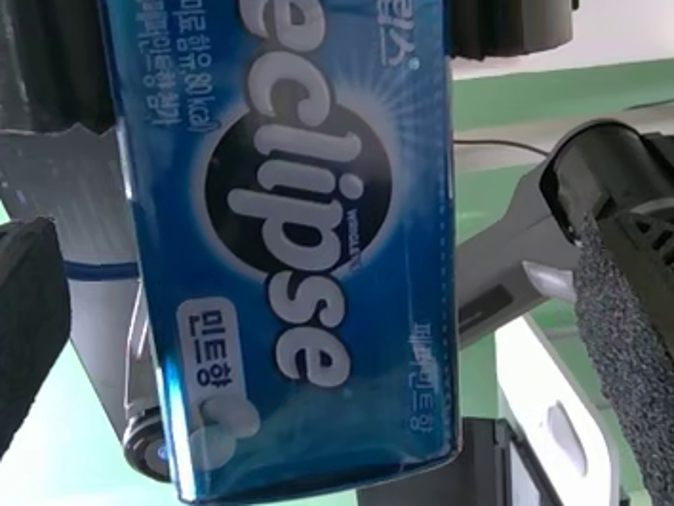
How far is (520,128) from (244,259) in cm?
101.1

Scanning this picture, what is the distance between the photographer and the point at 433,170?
8.8 centimetres

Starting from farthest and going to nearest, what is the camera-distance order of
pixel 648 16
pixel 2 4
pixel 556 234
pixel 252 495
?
1. pixel 648 16
2. pixel 556 234
3. pixel 252 495
4. pixel 2 4

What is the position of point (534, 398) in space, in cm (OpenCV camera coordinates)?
(28.1, 20.6, 107.1)

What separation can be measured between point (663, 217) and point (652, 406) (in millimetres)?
315

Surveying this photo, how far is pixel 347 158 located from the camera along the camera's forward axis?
86 mm

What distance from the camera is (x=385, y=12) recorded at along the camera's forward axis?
0.264 feet

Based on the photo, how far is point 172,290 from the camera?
0.089 metres

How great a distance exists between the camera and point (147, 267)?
9.0cm

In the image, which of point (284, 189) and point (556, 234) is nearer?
point (284, 189)

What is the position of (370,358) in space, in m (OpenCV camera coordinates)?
(0.004, 0.013, 0.095)

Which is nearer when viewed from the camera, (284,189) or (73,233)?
(284,189)

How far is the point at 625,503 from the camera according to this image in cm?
88.7

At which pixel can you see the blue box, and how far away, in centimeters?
(278,400), 9.5 centimeters

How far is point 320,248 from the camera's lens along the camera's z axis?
0.089m

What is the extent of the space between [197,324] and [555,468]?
3.350ft

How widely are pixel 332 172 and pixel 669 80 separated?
100.2cm

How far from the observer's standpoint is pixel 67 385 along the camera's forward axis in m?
1.425
